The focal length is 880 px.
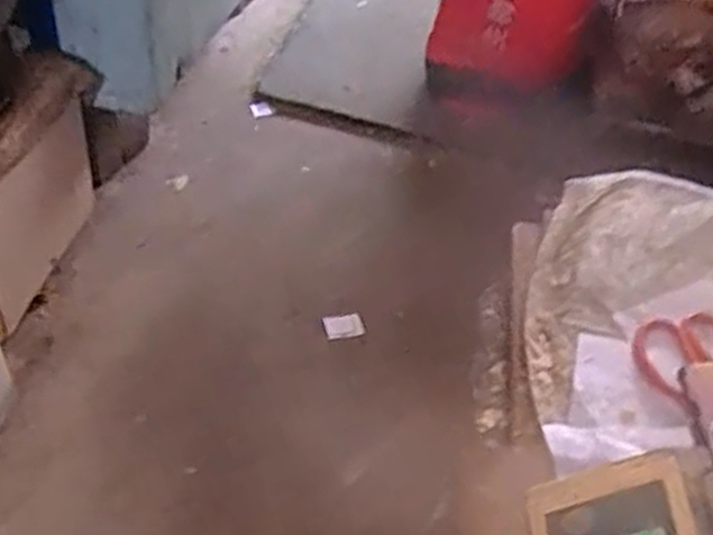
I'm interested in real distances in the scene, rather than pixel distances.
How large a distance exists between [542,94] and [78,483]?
3.438ft

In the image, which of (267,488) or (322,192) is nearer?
(267,488)

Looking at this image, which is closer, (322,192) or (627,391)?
(627,391)

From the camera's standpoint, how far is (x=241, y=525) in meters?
1.060

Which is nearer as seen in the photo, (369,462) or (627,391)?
(627,391)

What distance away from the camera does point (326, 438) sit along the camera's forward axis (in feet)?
3.960

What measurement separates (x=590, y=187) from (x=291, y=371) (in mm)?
579

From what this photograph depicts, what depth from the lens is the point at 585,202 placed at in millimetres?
836

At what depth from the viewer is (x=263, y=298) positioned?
4.353 feet

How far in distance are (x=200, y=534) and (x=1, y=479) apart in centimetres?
25.5

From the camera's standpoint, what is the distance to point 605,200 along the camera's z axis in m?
0.837

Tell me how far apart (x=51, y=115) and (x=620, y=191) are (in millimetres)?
754

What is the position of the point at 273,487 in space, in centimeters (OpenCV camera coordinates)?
(-10.7, 28.0, 112.1)

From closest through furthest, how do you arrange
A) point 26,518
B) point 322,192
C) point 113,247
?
point 26,518 < point 113,247 < point 322,192

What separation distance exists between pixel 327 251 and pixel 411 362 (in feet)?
0.780

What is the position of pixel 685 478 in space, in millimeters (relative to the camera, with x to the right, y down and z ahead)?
(191, 122, 515)

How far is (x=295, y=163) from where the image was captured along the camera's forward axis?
154.0 cm

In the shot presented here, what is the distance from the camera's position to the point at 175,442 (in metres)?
1.146

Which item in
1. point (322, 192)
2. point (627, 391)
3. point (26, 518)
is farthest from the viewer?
point (322, 192)

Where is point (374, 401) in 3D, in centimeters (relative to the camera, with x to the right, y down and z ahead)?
(2.5, 19.3, 126.8)

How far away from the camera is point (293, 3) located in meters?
2.018

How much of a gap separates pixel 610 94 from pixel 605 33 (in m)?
0.122

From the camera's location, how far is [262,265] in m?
1.356
